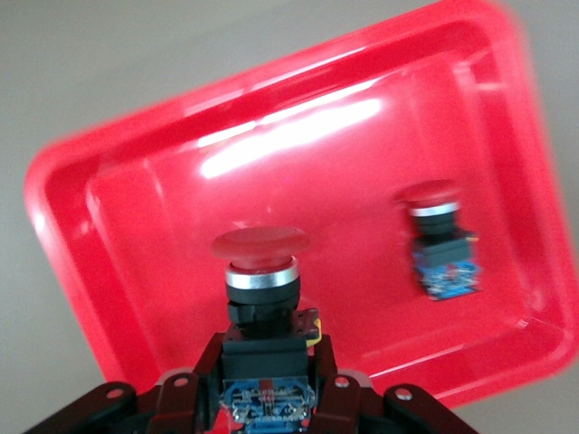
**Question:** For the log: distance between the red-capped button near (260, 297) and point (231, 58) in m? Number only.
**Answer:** 0.185

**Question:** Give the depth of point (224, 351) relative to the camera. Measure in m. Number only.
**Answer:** 0.129

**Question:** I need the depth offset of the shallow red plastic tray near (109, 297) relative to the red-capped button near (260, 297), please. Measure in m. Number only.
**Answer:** 0.126

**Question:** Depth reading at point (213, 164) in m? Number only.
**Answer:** 0.251

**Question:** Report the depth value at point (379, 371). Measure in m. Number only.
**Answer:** 0.272

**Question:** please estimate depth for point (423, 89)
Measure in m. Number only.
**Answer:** 0.244

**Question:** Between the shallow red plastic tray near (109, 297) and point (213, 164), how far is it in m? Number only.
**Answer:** 0.123

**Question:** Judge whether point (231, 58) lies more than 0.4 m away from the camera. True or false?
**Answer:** false

